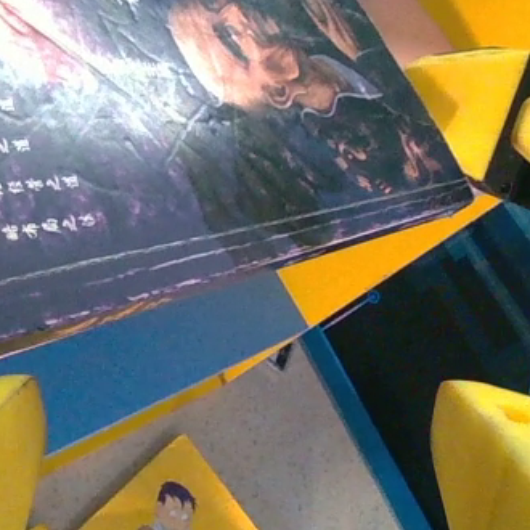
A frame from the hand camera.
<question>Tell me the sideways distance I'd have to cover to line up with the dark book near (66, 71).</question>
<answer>Left: 3.3 cm</answer>
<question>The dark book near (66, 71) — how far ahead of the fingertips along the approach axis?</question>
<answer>~4.6 cm</answer>
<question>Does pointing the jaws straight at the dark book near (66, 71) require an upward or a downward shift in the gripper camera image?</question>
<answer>Up</answer>
